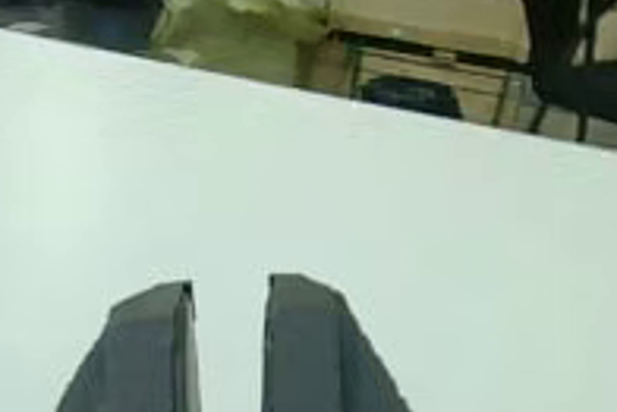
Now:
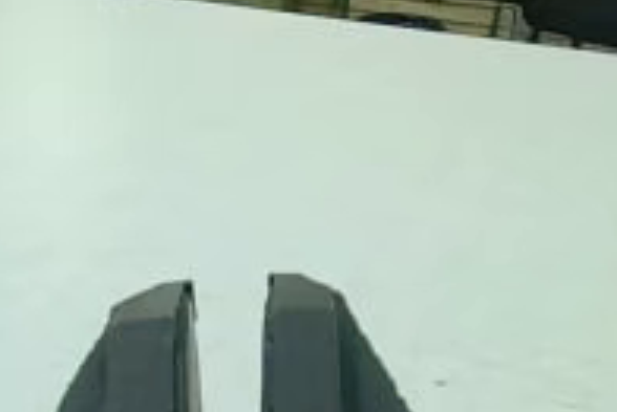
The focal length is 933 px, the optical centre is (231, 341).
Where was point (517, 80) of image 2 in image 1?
[548, 183]
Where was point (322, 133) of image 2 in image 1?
[360, 230]
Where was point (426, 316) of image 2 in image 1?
out of view
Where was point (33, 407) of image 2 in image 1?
out of view
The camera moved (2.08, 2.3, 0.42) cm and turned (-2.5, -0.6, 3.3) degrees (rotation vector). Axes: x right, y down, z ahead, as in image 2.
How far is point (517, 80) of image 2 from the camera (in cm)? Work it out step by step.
In image 1: (548, 183)
Lens distortion: small
Corrected for the turn = (548, 183) rotated by (2.5, 0.6, -3.3) degrees = (551, 122)
Disparity in y = 122 - 80 = 42 px
Pixels from centre = 122 - 341 = -219 px
Depth = (focal length * move down - pixels from centre * move ahead) / disparity = (933 * 2.3 - (-219) * 0.42) / 42 = (2145.9 - (-91.98)) / 42 = 2237.88 / 42 = 53.3 cm
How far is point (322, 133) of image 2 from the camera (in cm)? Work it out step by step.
In image 1: (360, 230)
Lens distortion: small
Corrected for the turn = (360, 230) rotated by (2.5, 0.6, -3.3) degrees = (363, 181)
Disparity in y = 181 - 133 = 48 px
Pixels from centre = 181 - 341 = -160 px
Depth = (focal length * move down - pixels from centre * move ahead) / disparity = (933 * 2.3 - (-160) * 0.42) / 48 = (2145.9 - (-67.2)) / 48 = 2213.1 / 48 = 46.1 cm
